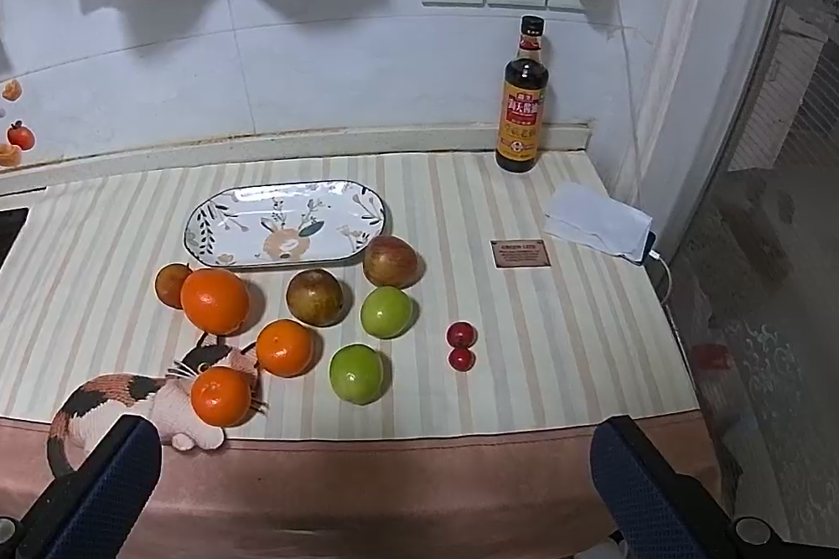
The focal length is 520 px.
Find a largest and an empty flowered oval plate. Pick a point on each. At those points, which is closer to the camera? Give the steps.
Largest: pixel (214, 299), depth ≈ 55.7 cm
Empty flowered oval plate: pixel (212, 230), depth ≈ 69.7 cm
Depths: 55.7 < 69.7
Closer to the camera: largest
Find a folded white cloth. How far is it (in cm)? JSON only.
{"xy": [598, 218], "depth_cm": 67.1}
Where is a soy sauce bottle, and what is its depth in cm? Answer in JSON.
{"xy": [522, 98], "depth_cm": 67.2}
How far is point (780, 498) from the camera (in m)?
0.465
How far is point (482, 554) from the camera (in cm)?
52.0
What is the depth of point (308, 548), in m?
0.491
